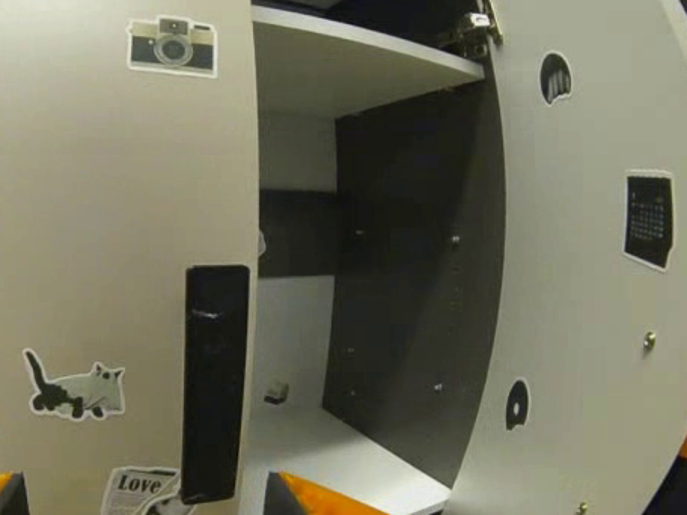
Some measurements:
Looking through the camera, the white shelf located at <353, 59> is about 15 inches away.
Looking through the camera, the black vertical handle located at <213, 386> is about 8 inches away.
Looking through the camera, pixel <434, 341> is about 19 inches away.
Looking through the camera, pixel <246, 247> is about 10 inches away.
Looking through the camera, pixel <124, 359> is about 9 inches away.
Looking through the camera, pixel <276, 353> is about 23 inches away.
